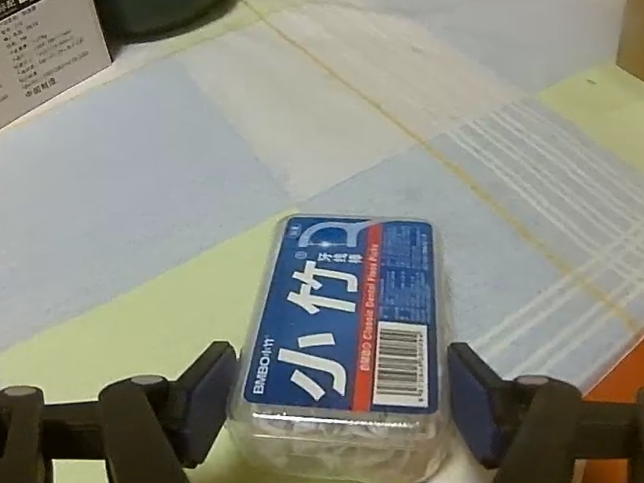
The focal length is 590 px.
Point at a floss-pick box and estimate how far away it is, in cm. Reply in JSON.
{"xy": [346, 321], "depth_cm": 15.0}
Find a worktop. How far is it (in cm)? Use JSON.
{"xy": [122, 153], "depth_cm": 29.0}
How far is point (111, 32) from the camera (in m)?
0.371
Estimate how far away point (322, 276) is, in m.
0.163
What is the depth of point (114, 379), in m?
0.196
